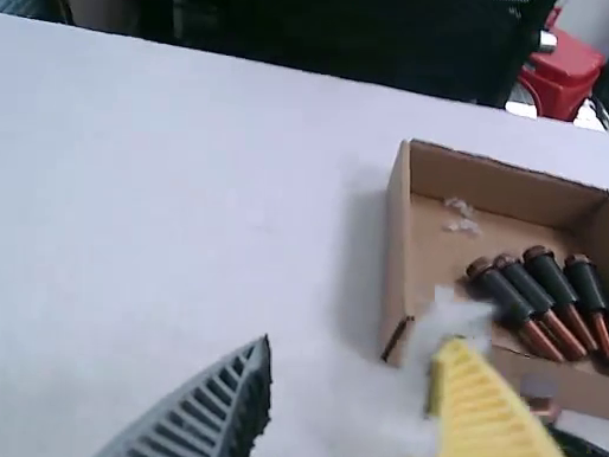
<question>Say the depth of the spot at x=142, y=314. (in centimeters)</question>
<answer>28.8</answer>
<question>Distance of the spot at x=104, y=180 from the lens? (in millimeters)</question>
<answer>354</answer>
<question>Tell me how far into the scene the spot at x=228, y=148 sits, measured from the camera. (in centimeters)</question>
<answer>39.9</answer>
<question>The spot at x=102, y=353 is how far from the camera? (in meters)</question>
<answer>0.268</answer>
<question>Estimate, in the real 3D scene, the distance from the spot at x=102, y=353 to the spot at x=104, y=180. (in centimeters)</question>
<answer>13.1</answer>
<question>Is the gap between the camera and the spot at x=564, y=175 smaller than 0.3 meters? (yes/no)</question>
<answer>No.</answer>
